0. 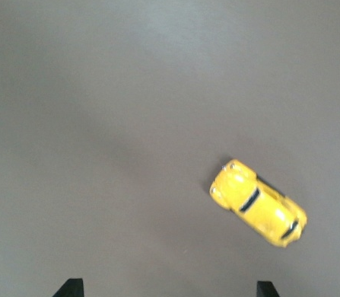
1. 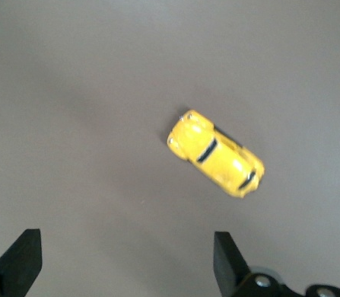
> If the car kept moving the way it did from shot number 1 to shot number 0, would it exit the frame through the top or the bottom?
The bottom.
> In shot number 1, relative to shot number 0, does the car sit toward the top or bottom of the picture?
Top.
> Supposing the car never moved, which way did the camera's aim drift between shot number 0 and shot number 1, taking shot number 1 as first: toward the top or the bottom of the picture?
The top.
